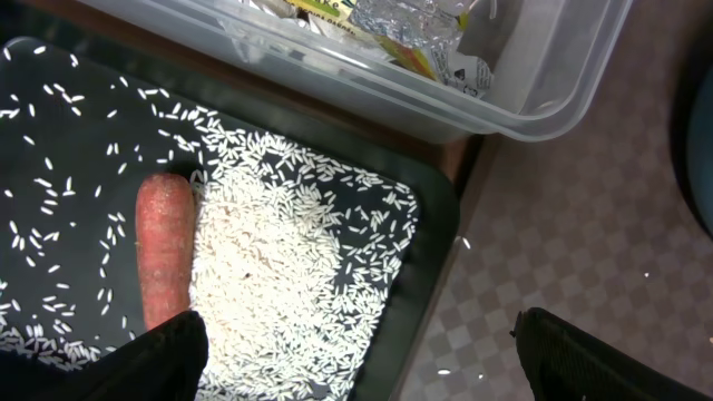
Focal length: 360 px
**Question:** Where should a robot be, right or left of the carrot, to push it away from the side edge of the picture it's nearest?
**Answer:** left

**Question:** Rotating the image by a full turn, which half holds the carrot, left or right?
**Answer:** left

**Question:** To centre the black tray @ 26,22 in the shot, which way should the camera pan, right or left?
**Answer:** left

